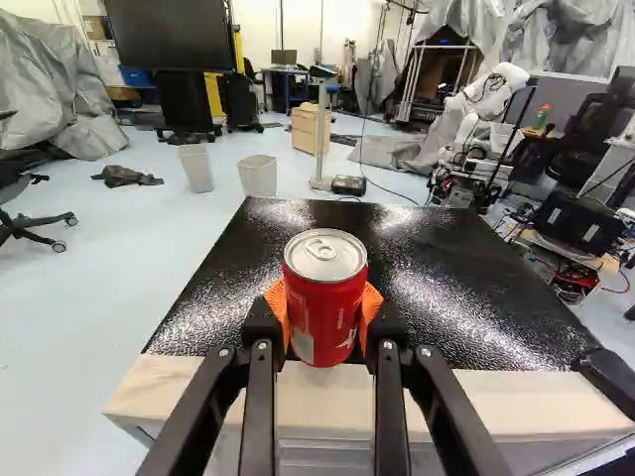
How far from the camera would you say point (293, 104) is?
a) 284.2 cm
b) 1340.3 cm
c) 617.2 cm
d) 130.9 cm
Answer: c
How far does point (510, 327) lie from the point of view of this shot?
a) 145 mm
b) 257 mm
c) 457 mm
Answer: b
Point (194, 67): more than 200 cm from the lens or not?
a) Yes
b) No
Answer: a
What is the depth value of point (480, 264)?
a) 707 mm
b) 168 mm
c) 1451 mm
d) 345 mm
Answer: d
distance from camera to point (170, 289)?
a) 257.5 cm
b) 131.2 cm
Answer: b
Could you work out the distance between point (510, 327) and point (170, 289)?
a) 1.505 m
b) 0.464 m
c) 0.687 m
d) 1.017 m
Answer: a
